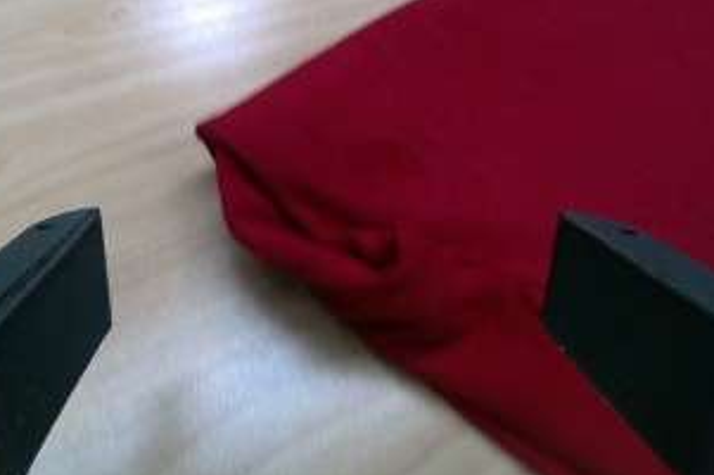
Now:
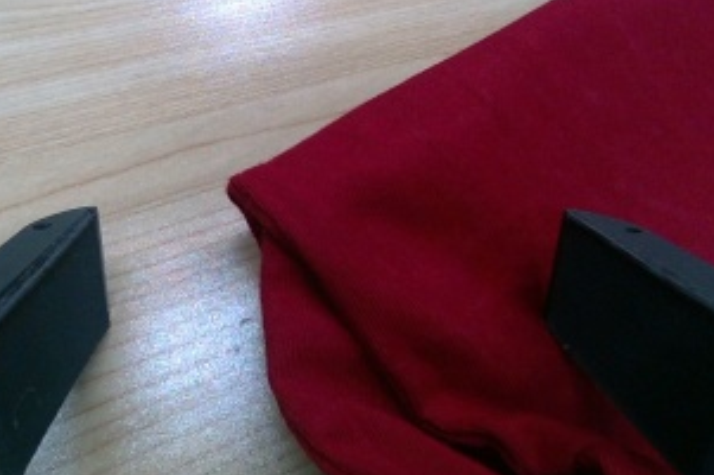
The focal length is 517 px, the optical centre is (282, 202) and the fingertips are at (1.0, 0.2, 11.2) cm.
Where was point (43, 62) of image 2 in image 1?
[69, 80]
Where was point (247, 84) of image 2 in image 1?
[212, 84]
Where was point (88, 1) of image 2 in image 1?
[95, 40]
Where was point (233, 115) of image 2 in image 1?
[203, 102]
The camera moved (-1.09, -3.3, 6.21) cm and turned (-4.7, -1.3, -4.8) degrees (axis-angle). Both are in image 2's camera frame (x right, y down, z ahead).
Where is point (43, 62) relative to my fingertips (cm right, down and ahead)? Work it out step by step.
Same point in image 1: (69, 80)
Lens distortion: small
Without the rotation = (69, 80) rotated by (4.7, 1.3, 4.8) degrees = (90, 18)
Shift in x = 90 - 43 = 47 px
Pixels from centre = 90 - 282 = -192 px
Depth = (focal length · move right - pixels from centre · move ahead) / shift = (517 · (-1.09) - (-192) · 6.21) / 47 = (-563.53 - (-1192.32)) / 47 = 628.79 / 47 = 13.4 cm
Right of the camera = (x - centre x) · depth / focal length = (43 - 282) · 13.4 / 517 = -6.2 cm
Down from the camera = (y - centre y) · depth / focal length = (62 - 202) · 13.4 / 517 = -3.6 cm
Offset = (right, down, depth) - fingertips = (-6.2, -3.6, 13.4) - (1.0, 0.2, 11.2) = (-7.2, -3.8, 2.2) cm
Would the fingertips close on that exact spot? no
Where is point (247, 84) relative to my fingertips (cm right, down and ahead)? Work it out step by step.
Same point in image 1: (212, 84)
Lens distortion: small
Without the rotation = (212, 84) rotated by (4.7, 1.3, 4.8) degrees = (235, 34)
Shift in y = 34 - 84 = -50 px
Pixels from centre = 34 - 202 = -168 px
Depth = (focal length · move down - pixels from centre · move ahead) / shift = (517 · (-3.3) - (-168) · 6.21) / (-50) = (-1706.1 - (-1043.28)) / (-50) = -662.82 / (-50) = 13.3 cm
Right of the camera = (x - centre x) · depth / focal length = (247 - 282) · 13.3 / 517 = -0.9 cm
Down from the camera = (y - centre y) · depth / focal length = (84 - 202) · 13.3 / 517 = -3.0 cm
Offset = (right, down, depth) - fingertips = (-0.9, -3.0, 13.3) - (1.0, 0.2, 11.2) = (-1.9, -3.2, 2.1) cm
Would the fingertips close on that exact spot? no
